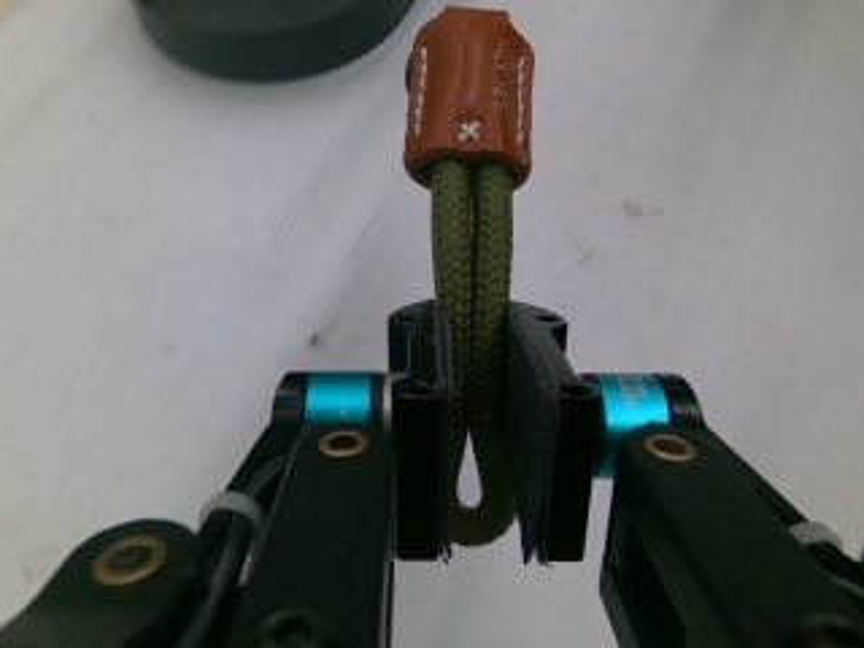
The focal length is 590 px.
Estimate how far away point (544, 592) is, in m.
0.193
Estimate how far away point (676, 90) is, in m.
0.281
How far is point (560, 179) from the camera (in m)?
0.260
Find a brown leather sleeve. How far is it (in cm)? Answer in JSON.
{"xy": [473, 60], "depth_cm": 9.5}
